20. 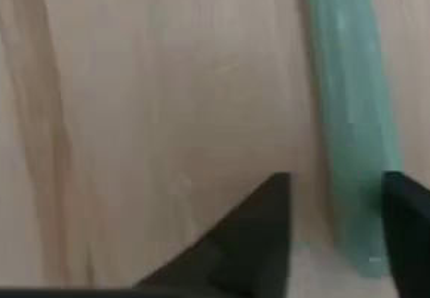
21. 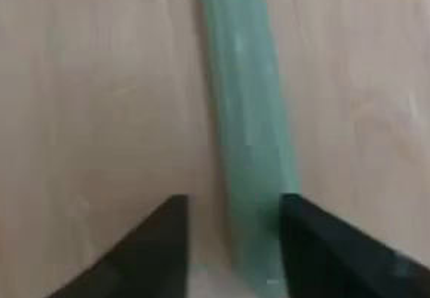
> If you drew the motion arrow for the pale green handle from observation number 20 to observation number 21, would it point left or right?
left
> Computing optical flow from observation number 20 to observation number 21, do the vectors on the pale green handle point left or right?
left
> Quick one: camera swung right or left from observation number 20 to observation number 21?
right
